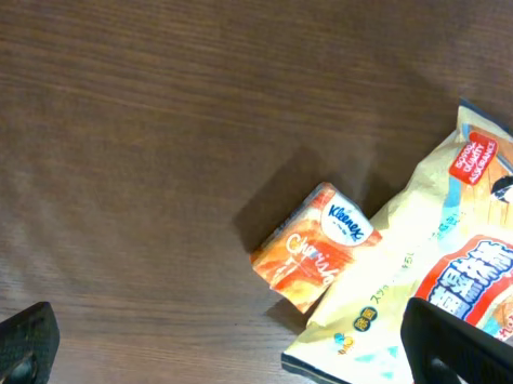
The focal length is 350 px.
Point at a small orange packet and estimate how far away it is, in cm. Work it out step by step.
Location: (300, 260)
Edges: (272, 289), (355, 206)
Span in the image = √((355 - 272)² + (289 - 206)²) = 117 px
Actual span ≈ 7.7 cm
Distance = focal length · actual span / span in the image = 350 · 7.7 / 117 = 23.0 cm
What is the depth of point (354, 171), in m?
0.25
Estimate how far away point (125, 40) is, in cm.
22.5
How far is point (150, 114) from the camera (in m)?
0.23
